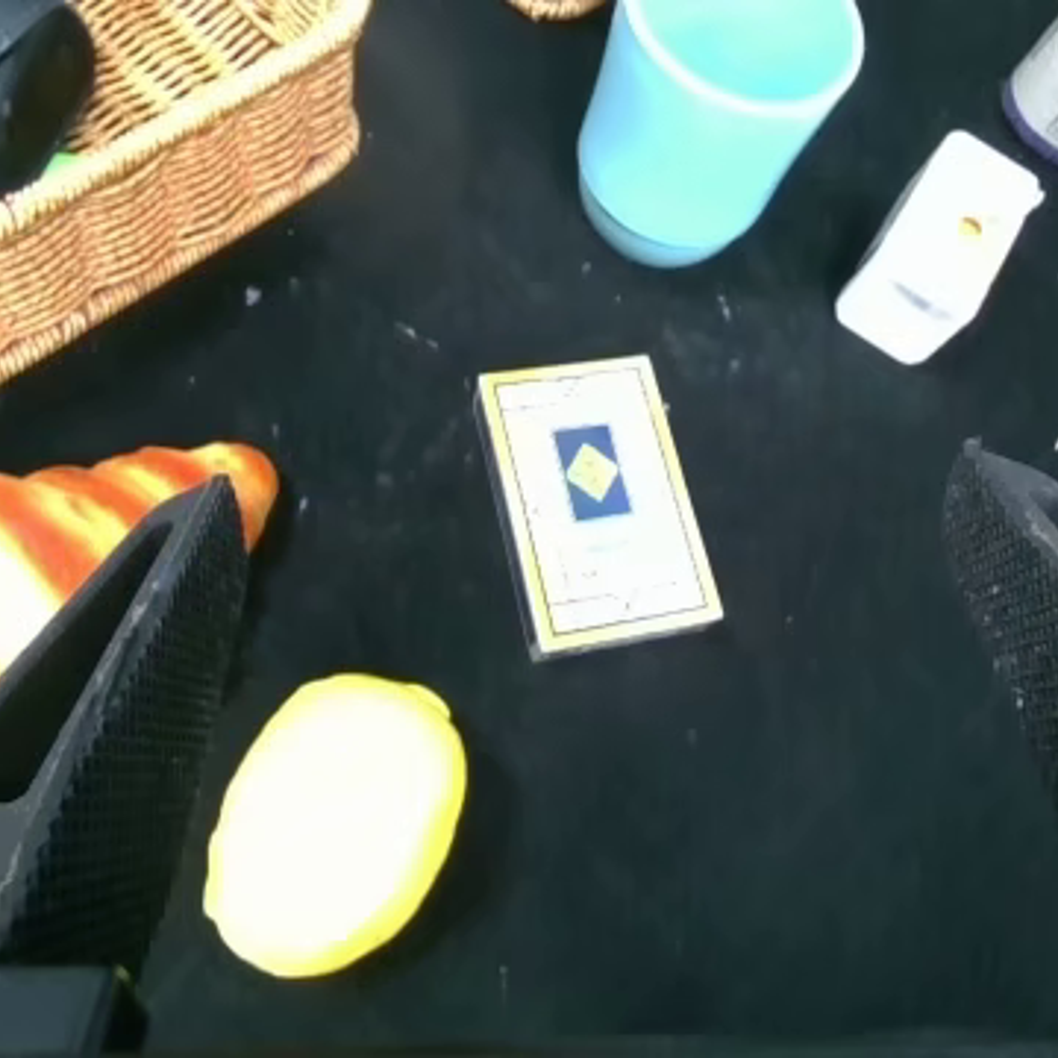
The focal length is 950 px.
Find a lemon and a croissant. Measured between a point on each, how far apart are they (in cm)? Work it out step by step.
Lemon: at (330, 847), depth ≈ 22.9 cm
Croissant: at (10, 559), depth ≈ 24.3 cm
Difference across the image ≈ 11.0 cm
Depth difference = 24.3 - 22.9 = 1.4 cm
Straight-line distance = √(difference across the image² + depth difference²) = √(11.0² + 1.4²) = 11.1 cm
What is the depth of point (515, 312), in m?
0.354
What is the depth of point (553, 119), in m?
0.390
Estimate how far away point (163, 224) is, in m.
0.310
